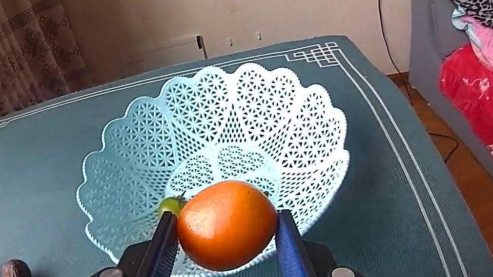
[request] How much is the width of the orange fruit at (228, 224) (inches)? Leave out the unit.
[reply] 1.5
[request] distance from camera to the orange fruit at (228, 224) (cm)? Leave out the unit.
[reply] 10.4
